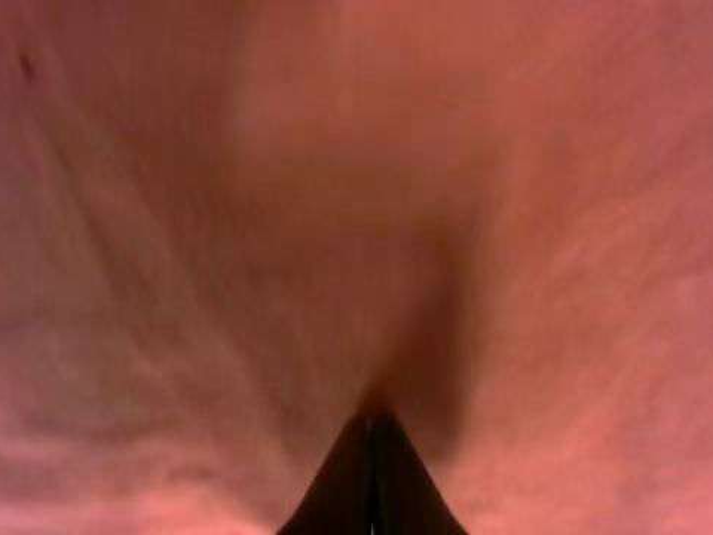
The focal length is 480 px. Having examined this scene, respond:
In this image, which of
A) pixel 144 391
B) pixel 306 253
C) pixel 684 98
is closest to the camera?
pixel 684 98

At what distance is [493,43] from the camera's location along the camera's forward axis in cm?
6.6

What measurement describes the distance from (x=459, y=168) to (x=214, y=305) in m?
0.05

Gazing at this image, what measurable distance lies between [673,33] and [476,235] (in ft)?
0.12

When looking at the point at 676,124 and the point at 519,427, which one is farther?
the point at 519,427

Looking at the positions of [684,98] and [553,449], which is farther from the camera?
[553,449]

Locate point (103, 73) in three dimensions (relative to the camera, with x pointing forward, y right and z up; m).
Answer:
(0.081, -0.042, 0.032)

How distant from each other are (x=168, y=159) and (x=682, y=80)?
0.259 ft

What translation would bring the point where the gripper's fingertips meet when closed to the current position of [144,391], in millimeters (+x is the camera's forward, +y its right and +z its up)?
(13, -49, 7)

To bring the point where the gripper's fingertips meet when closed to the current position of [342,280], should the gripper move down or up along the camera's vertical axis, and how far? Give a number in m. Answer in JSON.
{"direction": "up", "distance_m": 0.032}

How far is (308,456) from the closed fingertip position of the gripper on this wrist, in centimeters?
1.6

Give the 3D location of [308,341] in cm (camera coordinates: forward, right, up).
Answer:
(9.2, -0.9, -1.4)

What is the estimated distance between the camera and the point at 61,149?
8.8 centimetres

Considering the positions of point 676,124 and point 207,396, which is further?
point 207,396

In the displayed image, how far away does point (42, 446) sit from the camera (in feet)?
0.40

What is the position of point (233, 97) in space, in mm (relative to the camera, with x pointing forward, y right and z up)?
(77, -19, 27)

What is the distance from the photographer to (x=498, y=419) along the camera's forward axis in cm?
8.8

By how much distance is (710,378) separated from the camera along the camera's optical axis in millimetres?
75

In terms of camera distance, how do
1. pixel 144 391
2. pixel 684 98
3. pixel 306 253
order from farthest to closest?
pixel 144 391, pixel 306 253, pixel 684 98

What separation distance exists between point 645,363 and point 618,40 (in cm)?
5.0

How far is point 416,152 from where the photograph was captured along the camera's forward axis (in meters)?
0.07

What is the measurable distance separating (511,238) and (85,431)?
108mm

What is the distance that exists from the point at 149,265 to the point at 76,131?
0.088ft

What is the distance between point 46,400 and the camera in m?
0.12

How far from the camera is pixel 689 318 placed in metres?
0.07

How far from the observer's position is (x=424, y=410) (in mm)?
91

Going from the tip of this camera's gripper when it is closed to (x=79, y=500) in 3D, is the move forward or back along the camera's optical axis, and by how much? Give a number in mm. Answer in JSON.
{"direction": "forward", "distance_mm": 32}
